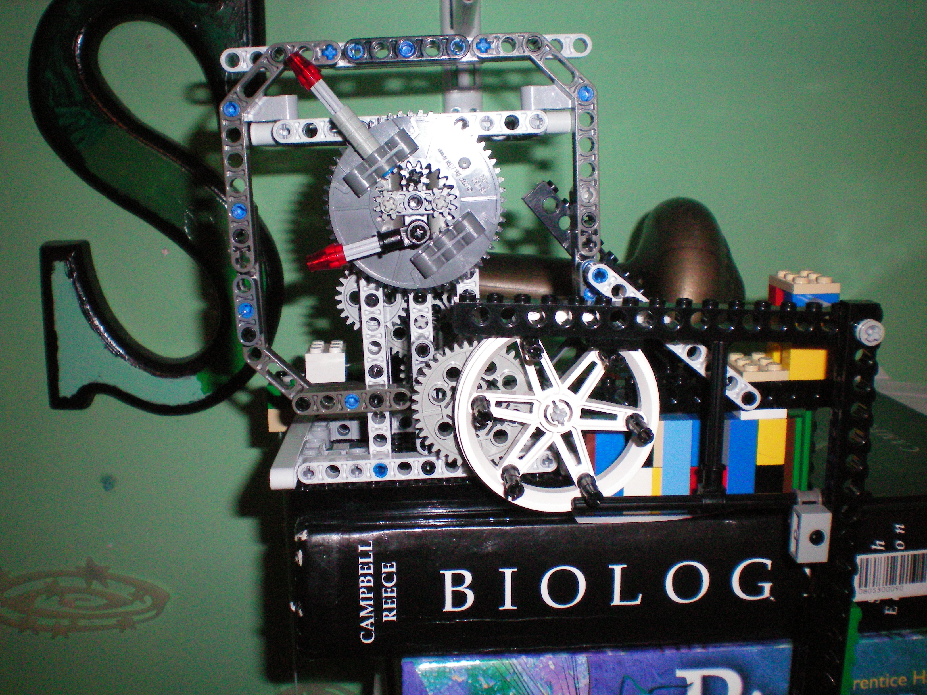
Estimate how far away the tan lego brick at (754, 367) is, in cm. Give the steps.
Endpoints: (730, 367), (783, 366)
Physical size ≈ 1.8 cm
Size in the image = √((783 − 730)² + (367 − 366)²) = 53 px
Focal length ≈ 1020 px
Depth = focal length × physical size ÷ size in the image = 1020 × 1.8 ÷ 53 = 34.6 cm
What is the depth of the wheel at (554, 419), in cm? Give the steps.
Endpoints: (453, 420), (658, 420)
Physical size ≈ 6.4 cm
Size in the image = 658 − 453 = 205 px
Depth = focal length × physical size ÷ size in the image = 1020 × 6.4 ÷ 205 = 31.8 cm
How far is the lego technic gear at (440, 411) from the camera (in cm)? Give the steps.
Endpoints: (458, 343), (458, 465)
Physical size ≈ 3.9 cm
Size in the image = 465 − 343 = 122 px
Depth = focal length × physical size ÷ size in the image = 1020 × 3.9 ÷ 122 = 32.6 cm
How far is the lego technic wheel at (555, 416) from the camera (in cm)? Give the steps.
Endpoints: (453, 418), (658, 418)
Physical size ≈ 6.4 cm
Size in the image = 658 − 453 = 205 px
Depth = focal length × physical size ÷ size in the image = 1020 × 6.4 ÷ 205 = 31.8 cm
